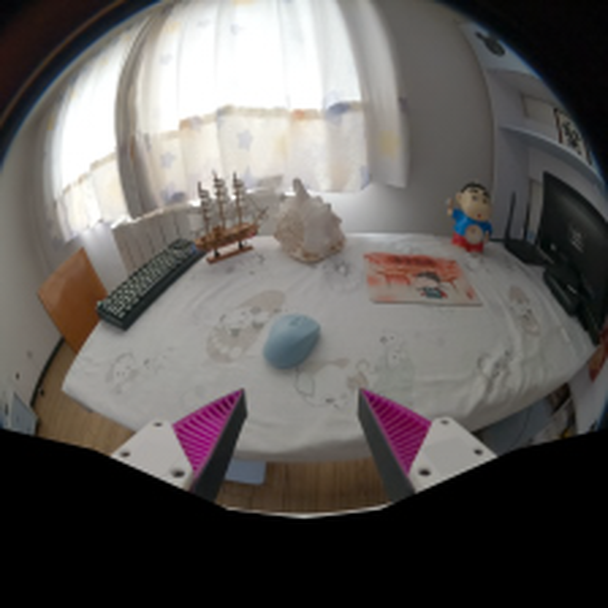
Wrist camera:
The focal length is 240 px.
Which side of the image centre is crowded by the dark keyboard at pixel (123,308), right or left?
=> left
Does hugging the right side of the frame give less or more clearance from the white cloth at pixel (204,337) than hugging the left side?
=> more
